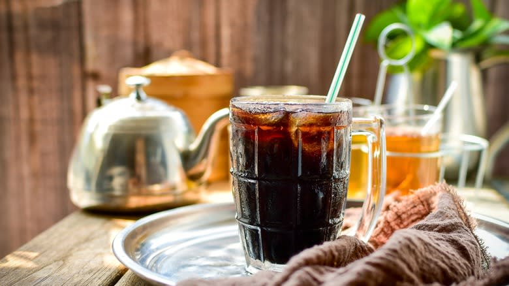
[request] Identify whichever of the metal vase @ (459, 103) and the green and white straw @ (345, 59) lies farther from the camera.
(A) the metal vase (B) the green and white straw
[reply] A
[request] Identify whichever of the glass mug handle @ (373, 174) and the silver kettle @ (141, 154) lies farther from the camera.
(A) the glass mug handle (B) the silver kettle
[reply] B
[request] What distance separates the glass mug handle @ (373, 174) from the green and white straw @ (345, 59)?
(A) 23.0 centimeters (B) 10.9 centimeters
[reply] B
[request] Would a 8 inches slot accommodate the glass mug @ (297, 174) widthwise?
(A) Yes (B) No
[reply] A
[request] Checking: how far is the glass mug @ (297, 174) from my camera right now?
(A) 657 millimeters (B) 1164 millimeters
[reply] A
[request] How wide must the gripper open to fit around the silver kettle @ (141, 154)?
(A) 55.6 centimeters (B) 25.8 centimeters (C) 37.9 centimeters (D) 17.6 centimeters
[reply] D
